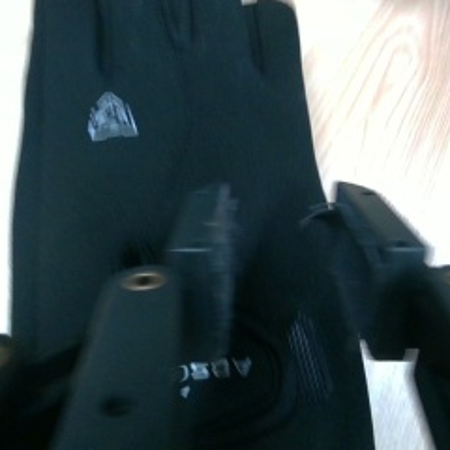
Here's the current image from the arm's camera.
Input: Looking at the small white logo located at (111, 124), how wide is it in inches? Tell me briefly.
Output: 0.6 inches
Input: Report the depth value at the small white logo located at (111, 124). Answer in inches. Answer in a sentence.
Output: The depth is 6.1 inches.
